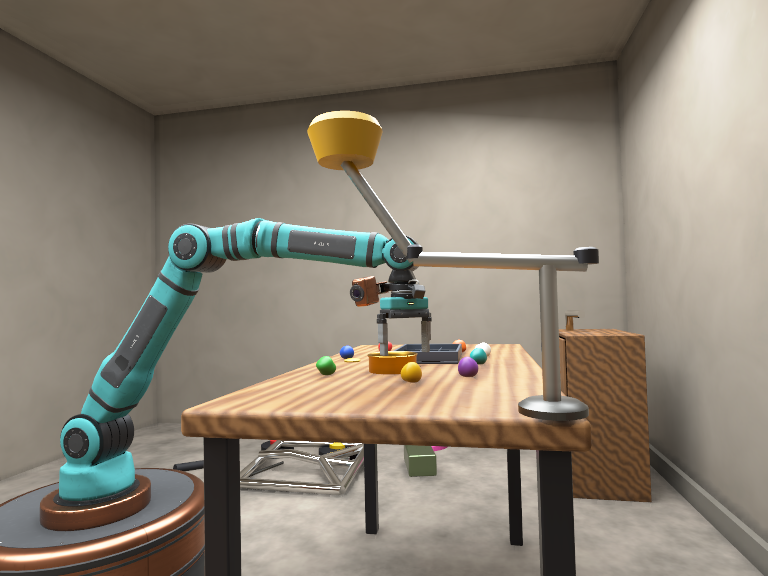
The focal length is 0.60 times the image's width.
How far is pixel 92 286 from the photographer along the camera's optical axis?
3.44 metres

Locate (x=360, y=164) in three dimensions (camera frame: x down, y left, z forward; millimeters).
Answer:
(-227, 43, 860)

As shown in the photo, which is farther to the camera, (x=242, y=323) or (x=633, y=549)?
(x=242, y=323)

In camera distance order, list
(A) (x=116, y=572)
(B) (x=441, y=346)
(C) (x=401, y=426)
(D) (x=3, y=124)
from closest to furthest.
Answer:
(C) (x=401, y=426), (A) (x=116, y=572), (B) (x=441, y=346), (D) (x=3, y=124)

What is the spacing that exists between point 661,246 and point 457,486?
1.76 meters

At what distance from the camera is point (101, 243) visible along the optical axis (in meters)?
3.53

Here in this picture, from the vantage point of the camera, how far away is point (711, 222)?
2.08 metres

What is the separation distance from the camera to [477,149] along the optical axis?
3568 mm

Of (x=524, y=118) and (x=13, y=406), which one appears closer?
(x=13, y=406)

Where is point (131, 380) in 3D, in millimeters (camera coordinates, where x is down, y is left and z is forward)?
(242, 661, 1226)

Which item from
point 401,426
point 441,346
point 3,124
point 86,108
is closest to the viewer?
point 401,426

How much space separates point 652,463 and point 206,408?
2753mm

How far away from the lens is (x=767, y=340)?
1.69m

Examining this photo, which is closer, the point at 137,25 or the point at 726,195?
the point at 726,195

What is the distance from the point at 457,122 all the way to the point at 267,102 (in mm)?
1605

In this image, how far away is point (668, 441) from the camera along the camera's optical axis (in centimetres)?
264.3

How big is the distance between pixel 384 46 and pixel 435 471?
271.1cm

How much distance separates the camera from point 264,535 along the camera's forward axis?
2.01 metres

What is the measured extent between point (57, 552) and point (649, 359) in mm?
3020

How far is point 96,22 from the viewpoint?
279.3cm

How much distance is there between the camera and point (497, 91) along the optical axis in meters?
3.55

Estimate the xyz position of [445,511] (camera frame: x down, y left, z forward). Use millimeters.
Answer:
(1051, -289, 2202)

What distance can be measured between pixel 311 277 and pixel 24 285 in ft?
6.17
